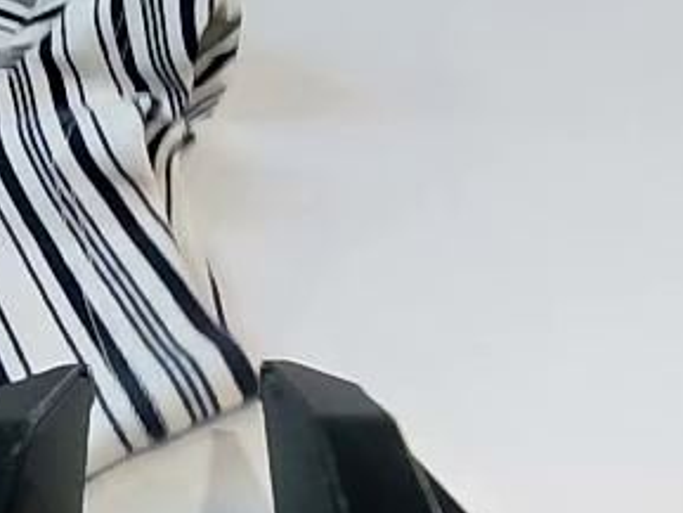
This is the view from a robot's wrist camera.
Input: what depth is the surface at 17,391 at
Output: 3 inches
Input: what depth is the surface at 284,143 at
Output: 7 inches
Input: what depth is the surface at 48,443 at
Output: 3 inches
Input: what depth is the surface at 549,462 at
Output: 5 inches
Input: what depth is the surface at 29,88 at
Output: 7 inches
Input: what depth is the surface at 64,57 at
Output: 7 inches
